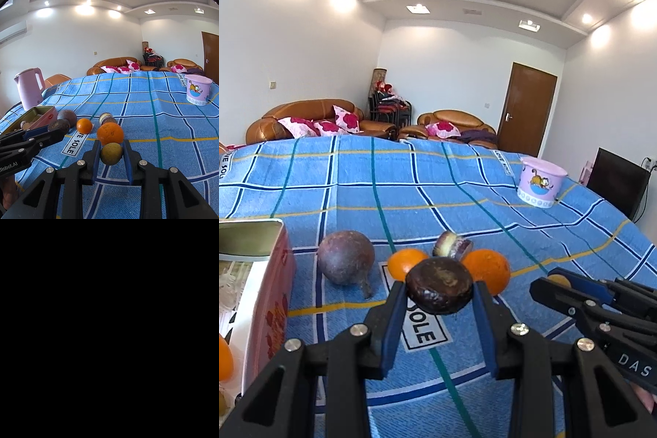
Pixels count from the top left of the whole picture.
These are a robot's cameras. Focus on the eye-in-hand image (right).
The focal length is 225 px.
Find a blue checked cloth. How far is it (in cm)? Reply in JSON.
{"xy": [409, 196], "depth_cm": 35.1}
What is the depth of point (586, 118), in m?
2.53
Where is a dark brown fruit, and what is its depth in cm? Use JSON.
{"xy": [439, 289], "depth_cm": 11.2}
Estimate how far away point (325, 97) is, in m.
2.56
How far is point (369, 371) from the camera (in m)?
0.07
